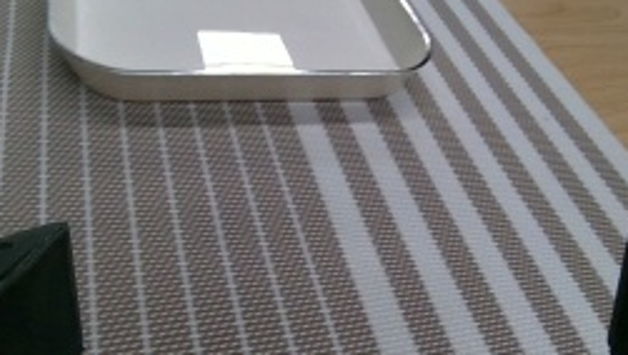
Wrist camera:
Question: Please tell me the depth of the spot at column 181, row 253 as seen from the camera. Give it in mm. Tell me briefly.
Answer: Maybe 159 mm.

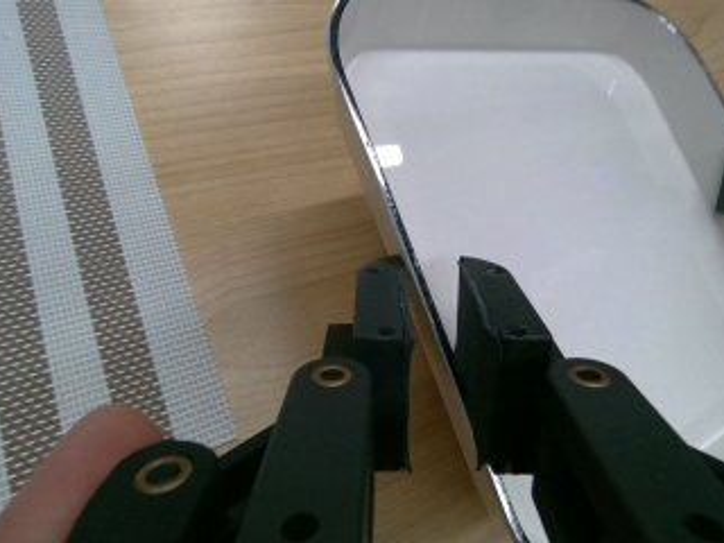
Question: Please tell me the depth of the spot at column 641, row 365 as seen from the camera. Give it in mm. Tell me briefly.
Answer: Maybe 154 mm.

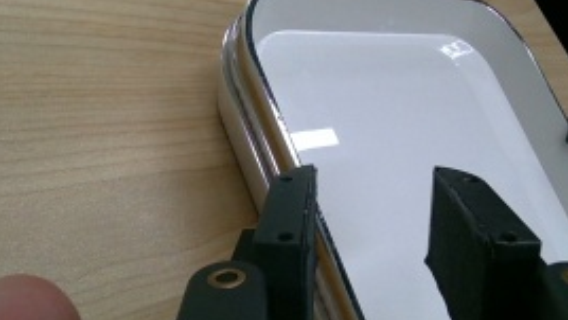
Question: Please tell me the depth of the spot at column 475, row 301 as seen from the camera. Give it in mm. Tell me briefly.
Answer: Maybe 68 mm.

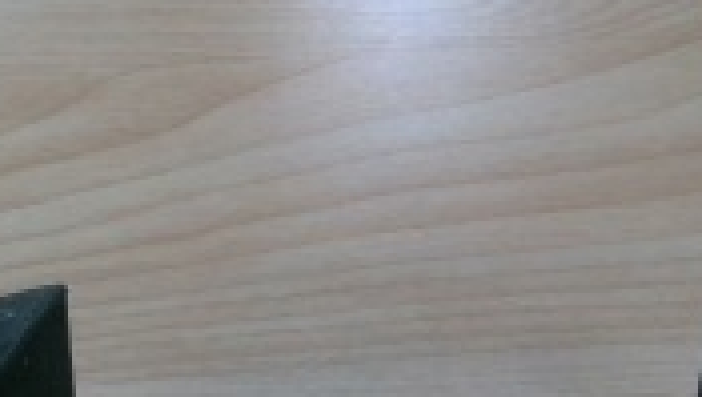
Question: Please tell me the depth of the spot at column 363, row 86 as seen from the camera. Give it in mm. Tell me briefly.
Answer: Maybe 203 mm.

